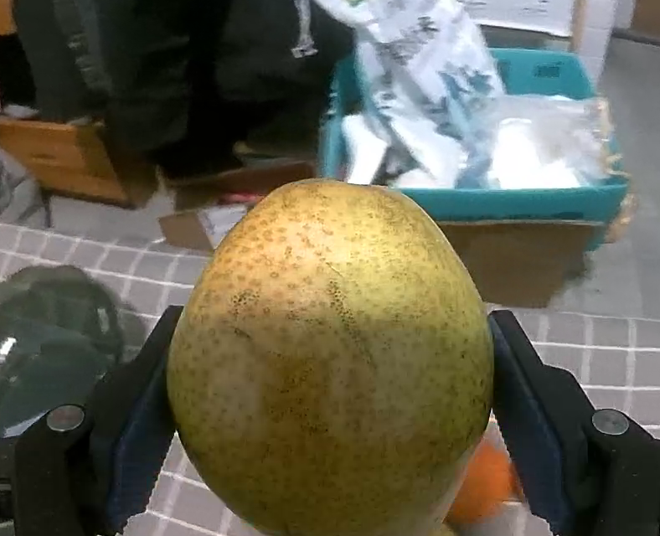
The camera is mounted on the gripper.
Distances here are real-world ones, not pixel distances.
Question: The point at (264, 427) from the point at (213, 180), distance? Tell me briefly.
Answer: Somewhere around 84.2 cm.

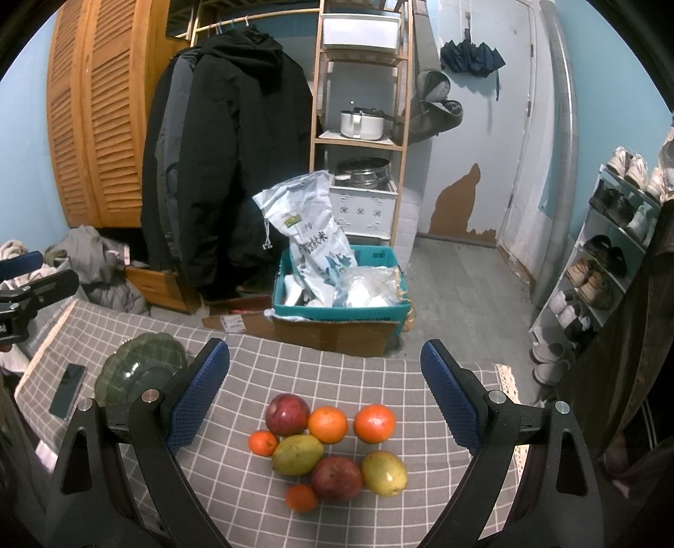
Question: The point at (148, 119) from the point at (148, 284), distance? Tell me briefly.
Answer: Somewhere around 68.4 cm.

